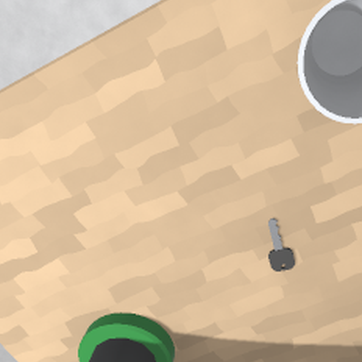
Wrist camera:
What depth would a depth sensor at the camera report for the cup located at (361, 57)? Tell me briefly. 32.1 centimetres or so.
What depth would a depth sensor at the camera report for the key located at (280, 251)? Tell me briefly. 38.7 centimetres or so.
What depth would a depth sensor at the camera report for the surface at (73, 212)? Tell me briefly. 41.1 centimetres or so.
What depth would a depth sensor at the camera report for the surface at (248, 290)? Tell me briefly. 41.1 centimetres or so.
